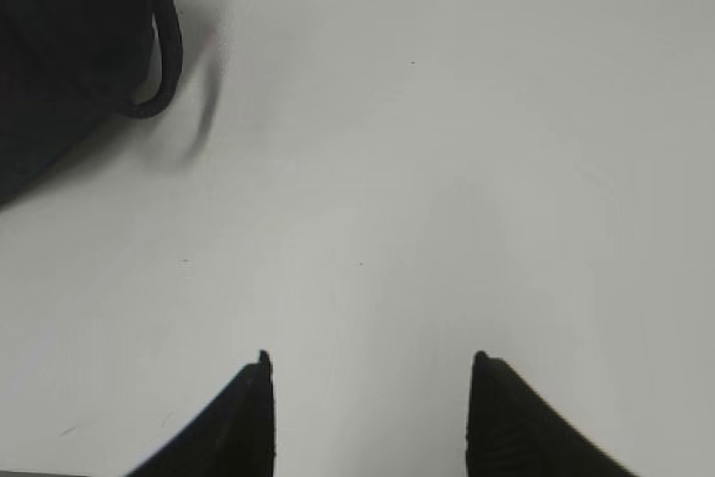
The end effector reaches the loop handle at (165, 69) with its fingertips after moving 5.0 inches to the left, 1.2 inches up and 12.7 inches forward.
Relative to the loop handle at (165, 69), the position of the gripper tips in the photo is lower.
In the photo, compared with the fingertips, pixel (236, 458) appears lower.
